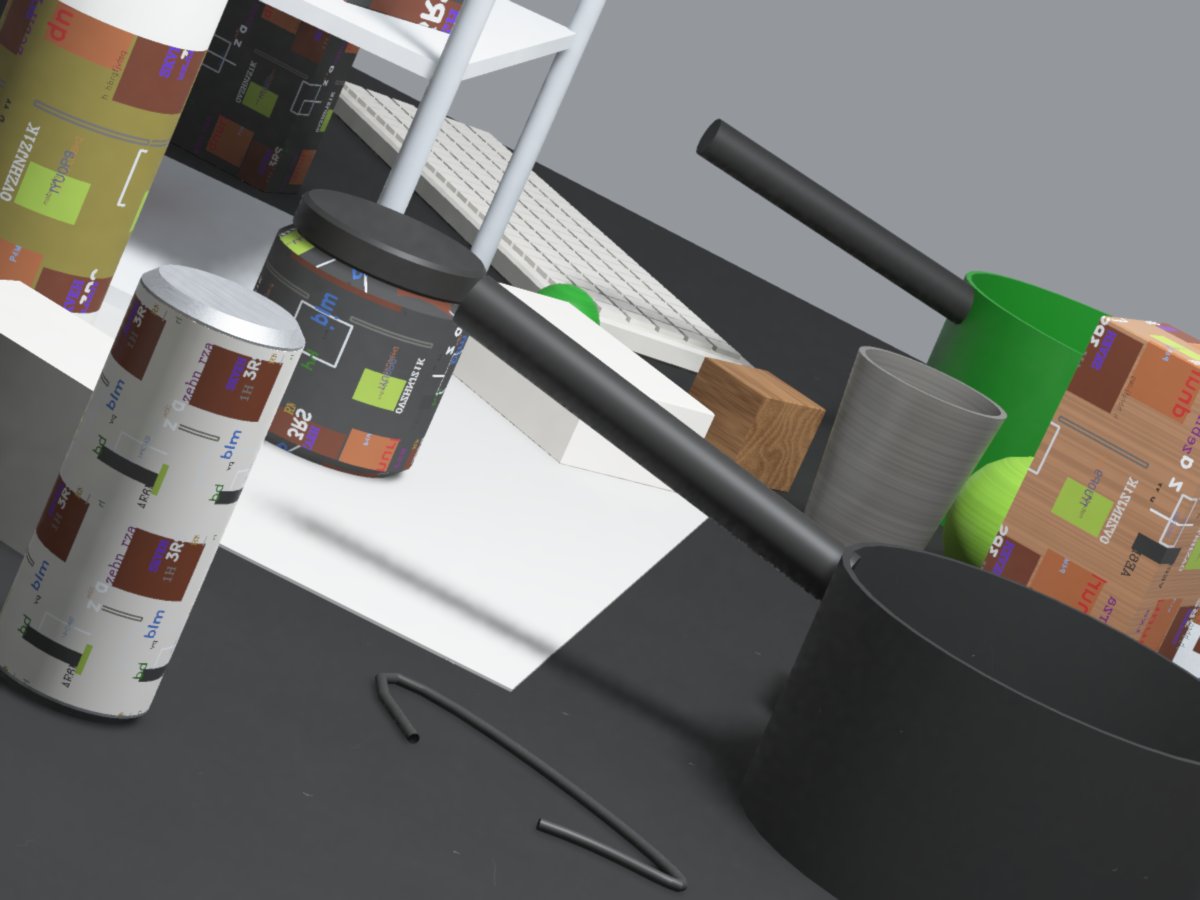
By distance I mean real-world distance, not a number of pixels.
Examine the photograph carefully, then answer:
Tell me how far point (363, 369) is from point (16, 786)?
46.2cm

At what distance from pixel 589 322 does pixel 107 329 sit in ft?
1.011

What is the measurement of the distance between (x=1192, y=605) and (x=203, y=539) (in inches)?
22.36

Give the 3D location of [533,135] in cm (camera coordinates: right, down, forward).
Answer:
(-3.4, -16.1, 184.8)

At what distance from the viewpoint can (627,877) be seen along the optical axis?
1170 mm

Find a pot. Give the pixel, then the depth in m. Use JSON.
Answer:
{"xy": [903, 716], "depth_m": 1.228}

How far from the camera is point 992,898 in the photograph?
1.224 meters

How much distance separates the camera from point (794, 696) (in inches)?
50.35

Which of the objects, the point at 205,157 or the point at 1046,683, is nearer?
the point at 1046,683

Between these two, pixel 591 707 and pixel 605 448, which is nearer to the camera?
pixel 591 707

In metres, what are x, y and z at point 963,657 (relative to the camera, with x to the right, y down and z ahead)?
(0.138, 0.079, 1.373)

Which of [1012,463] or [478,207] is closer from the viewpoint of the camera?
[1012,463]

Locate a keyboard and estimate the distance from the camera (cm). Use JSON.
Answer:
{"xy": [537, 233], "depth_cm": 209.5}

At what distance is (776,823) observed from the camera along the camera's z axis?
126.5cm

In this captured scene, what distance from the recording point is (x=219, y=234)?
1.767 m

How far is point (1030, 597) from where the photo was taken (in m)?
1.370

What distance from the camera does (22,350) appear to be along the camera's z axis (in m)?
1.217

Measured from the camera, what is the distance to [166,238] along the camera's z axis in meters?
1.709

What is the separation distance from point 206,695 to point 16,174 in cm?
27.4
